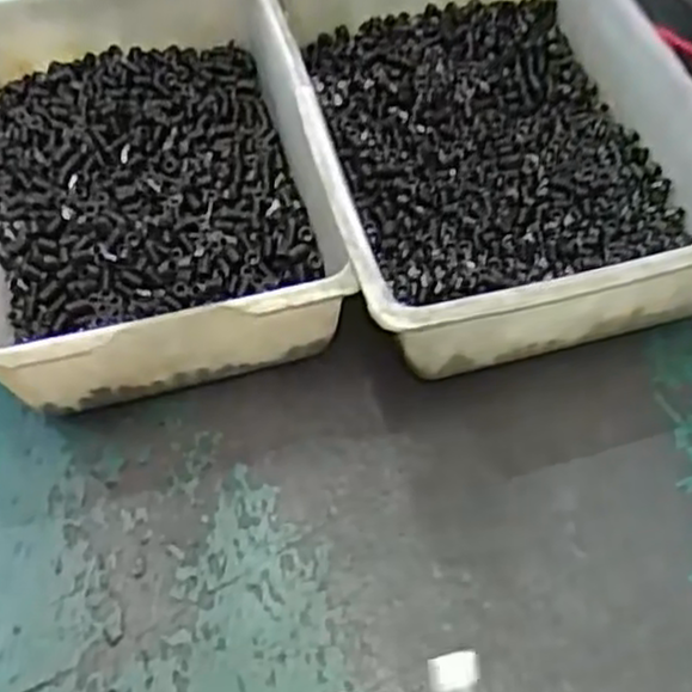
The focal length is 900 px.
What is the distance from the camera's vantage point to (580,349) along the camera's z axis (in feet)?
1.05

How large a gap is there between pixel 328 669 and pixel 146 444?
105 mm

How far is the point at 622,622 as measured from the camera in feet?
0.87

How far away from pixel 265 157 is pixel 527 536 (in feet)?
0.63

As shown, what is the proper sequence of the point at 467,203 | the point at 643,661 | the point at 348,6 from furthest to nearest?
the point at 348,6 > the point at 467,203 > the point at 643,661

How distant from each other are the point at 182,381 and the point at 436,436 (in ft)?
0.30

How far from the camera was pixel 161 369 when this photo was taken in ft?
1.03

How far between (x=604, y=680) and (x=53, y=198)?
0.26 metres

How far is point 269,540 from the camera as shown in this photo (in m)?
0.29

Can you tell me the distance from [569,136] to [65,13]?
219 mm

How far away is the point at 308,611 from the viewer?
27.8 cm

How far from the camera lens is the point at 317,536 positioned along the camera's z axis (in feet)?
0.96

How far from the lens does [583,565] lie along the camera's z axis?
27.7cm

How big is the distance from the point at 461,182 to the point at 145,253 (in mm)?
123

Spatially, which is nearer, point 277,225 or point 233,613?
point 233,613

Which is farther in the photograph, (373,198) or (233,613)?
(373,198)

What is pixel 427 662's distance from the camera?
26.5cm

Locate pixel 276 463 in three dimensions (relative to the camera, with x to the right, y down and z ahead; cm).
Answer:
(-2.4, 4.0, 30.9)

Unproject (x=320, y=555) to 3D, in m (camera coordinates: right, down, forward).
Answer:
(-0.008, 0.067, 0.288)

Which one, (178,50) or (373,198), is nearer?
(373,198)

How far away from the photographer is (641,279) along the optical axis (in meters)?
0.28

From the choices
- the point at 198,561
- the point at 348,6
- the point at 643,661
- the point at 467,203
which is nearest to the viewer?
the point at 643,661

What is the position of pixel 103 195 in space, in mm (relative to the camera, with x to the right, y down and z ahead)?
(-94, -58, 358)
